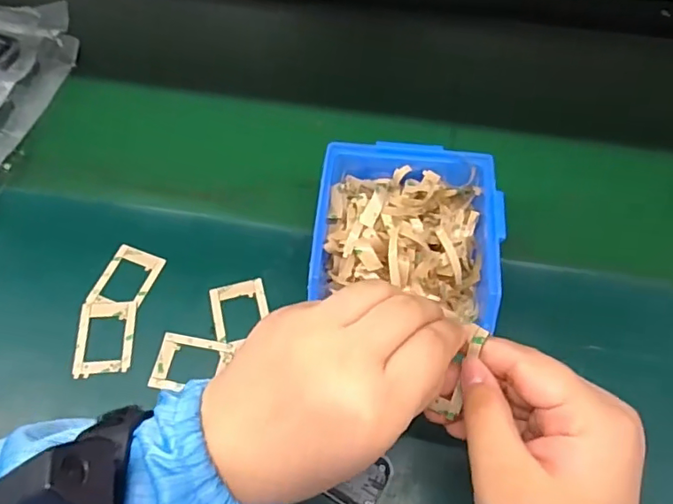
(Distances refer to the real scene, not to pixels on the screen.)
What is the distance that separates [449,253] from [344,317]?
158mm

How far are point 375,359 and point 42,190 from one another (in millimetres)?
369

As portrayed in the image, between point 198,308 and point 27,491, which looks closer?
point 27,491

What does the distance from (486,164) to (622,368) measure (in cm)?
17.9

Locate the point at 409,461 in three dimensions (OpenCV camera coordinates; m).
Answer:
(0.048, 0.138, 0.353)

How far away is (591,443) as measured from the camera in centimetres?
22.2

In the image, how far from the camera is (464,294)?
1.231 feet

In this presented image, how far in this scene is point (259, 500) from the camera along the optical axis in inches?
9.12

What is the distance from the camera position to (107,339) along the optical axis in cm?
38.7

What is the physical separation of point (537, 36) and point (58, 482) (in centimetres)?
80.2

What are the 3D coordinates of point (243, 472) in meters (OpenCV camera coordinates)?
(-0.040, 0.094, 0.228)

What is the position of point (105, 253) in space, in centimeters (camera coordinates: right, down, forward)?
(-18.0, 0.1, 41.8)

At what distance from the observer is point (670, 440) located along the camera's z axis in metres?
0.364

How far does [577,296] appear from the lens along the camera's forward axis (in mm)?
411

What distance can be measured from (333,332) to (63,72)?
1.504 feet

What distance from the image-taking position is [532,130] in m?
0.807

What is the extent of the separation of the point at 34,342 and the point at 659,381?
0.447 meters

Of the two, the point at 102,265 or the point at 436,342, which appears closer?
the point at 436,342

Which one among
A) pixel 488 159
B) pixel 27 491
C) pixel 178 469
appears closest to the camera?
pixel 27 491

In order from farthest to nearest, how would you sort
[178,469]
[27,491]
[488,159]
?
[488,159] > [178,469] > [27,491]

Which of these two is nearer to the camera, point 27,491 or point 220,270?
point 27,491

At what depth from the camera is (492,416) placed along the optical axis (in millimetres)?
242

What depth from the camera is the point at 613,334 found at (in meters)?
0.396
